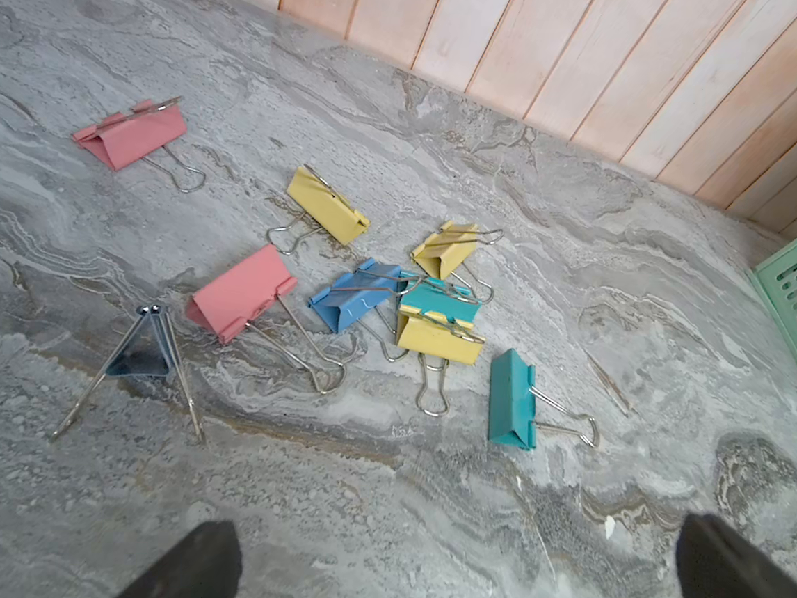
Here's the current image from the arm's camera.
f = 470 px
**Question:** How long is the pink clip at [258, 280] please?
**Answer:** 50 mm

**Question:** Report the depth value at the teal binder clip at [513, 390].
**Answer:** 271 mm

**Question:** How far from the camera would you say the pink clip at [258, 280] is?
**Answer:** 241 mm

